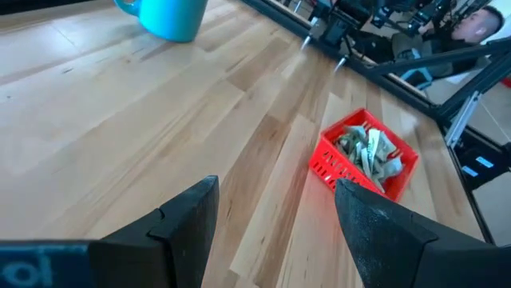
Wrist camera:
Q: how far are the fingertips from the basket at (330, 164)? (in centimeters)

22.5 cm

